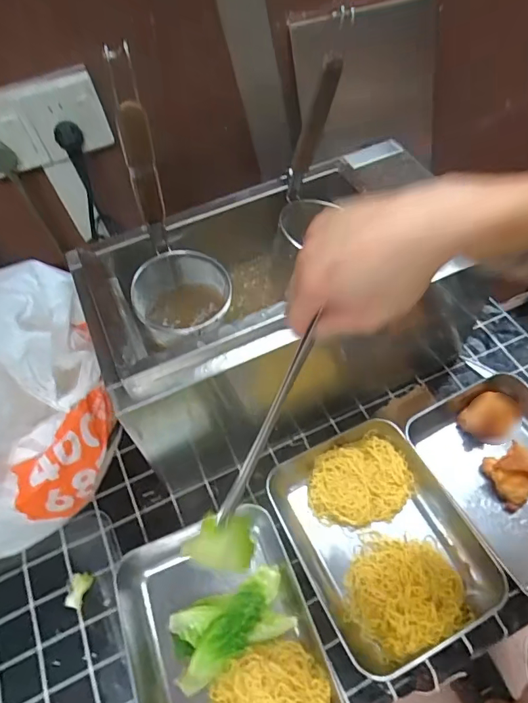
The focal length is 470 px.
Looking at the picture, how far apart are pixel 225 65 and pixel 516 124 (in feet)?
2.340

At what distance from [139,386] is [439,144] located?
86.3 centimetres

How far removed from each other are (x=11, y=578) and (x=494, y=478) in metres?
0.633

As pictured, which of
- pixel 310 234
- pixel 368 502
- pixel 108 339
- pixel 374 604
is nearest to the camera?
pixel 310 234

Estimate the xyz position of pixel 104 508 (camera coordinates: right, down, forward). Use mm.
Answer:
(-217, 214, 640)

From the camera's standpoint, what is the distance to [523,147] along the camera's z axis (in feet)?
3.590

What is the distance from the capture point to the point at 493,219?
0.295m

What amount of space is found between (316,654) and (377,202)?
0.487m

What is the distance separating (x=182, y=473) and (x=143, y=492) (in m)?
0.063

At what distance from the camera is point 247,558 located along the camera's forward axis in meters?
0.416

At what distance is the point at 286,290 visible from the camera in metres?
0.609

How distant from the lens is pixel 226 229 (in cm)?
62.5

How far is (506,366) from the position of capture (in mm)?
725

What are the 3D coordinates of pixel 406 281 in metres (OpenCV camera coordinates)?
(0.096, -0.047, 0.317)

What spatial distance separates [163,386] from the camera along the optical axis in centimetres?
46.6

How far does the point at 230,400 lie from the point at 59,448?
223mm

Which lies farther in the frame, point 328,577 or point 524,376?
point 524,376

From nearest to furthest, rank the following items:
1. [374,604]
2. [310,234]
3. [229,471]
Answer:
[310,234], [374,604], [229,471]

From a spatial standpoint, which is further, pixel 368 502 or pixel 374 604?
pixel 368 502

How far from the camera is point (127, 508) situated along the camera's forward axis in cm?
63.8

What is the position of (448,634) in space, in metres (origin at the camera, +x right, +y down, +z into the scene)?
(0.198, 0.303, 0.503)

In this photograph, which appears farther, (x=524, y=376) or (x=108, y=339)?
(x=524, y=376)

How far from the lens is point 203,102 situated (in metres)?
0.724
